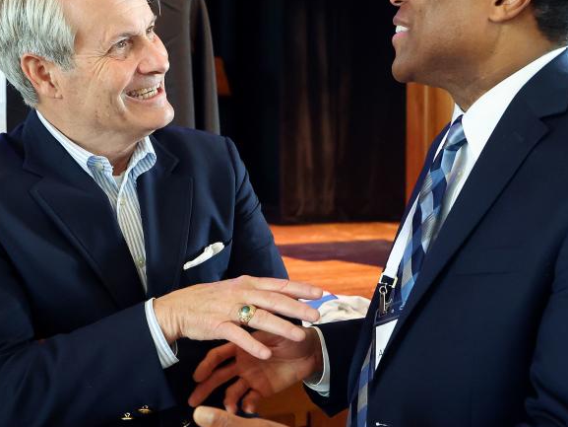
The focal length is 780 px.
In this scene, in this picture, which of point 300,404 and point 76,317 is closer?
point 76,317

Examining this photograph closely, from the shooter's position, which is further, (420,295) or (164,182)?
(164,182)

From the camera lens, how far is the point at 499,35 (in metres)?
1.02

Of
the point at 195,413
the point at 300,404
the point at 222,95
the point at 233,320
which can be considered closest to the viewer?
the point at 195,413

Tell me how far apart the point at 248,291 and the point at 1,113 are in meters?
1.14

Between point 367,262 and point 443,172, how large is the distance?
8.11 ft

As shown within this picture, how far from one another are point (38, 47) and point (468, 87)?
0.66 m

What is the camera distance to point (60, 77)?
4.04ft

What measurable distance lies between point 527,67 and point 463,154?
0.14 m

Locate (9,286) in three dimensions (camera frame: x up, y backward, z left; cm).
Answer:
(-10, -109, 38)

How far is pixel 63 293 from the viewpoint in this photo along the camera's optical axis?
1.14 metres

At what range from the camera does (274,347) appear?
1.17 metres

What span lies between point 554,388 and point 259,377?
509 millimetres

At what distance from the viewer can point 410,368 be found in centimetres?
91

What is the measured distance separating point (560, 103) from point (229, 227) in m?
0.62

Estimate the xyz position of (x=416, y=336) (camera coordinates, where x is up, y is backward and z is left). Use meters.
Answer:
(-0.14, -0.90, -0.15)

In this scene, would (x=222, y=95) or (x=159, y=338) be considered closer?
(x=159, y=338)

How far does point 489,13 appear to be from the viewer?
101 centimetres

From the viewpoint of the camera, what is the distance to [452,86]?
109 cm

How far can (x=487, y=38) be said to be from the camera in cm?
103

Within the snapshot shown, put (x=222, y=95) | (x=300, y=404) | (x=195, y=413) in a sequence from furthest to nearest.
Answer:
(x=222, y=95)
(x=300, y=404)
(x=195, y=413)

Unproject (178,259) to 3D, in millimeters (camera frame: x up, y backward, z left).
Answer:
(-72, -1220, 165)

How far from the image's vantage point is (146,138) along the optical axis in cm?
131
